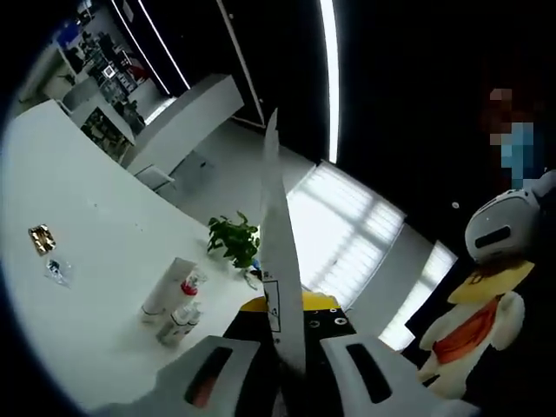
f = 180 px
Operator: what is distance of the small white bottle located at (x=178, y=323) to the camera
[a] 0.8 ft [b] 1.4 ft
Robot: [a]
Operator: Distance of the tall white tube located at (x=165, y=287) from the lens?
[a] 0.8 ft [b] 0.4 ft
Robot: [a]
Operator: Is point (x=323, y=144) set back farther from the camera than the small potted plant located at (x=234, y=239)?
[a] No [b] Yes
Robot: [b]
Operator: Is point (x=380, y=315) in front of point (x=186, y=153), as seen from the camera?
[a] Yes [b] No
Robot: [a]
